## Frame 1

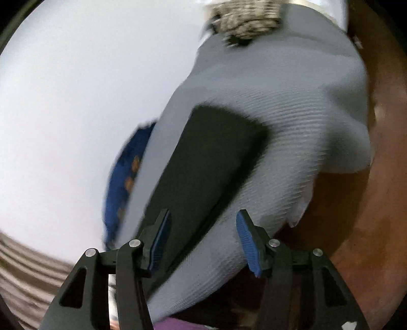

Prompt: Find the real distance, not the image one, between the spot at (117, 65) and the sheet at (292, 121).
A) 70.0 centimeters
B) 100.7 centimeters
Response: A

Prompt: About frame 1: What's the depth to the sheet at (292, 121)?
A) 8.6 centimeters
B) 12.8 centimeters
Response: B

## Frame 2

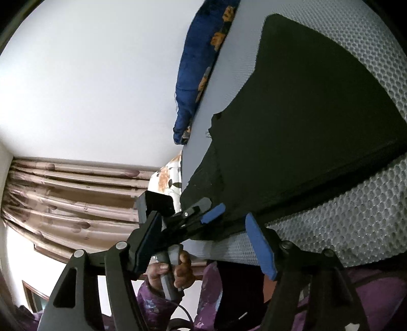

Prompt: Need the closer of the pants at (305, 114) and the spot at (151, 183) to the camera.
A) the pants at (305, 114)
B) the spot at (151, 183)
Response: A

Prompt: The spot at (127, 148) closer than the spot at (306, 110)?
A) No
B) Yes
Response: A

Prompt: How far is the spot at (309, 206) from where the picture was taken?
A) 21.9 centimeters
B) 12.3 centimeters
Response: B

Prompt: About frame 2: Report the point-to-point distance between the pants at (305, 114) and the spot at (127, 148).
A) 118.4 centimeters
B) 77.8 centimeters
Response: A

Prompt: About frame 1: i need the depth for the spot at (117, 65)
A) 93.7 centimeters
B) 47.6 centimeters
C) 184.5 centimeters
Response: B

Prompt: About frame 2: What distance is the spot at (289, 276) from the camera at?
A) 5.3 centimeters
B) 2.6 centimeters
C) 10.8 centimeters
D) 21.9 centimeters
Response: A

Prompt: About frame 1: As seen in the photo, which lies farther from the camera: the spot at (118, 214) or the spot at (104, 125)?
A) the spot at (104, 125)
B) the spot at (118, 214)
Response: B

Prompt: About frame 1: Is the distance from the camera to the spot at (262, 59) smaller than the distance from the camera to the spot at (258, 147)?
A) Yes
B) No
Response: B

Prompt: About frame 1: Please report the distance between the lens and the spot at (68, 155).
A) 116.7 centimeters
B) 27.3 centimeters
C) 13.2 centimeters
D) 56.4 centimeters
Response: D

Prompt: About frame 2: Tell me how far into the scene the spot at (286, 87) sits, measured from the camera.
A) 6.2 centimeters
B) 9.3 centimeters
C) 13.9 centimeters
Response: C

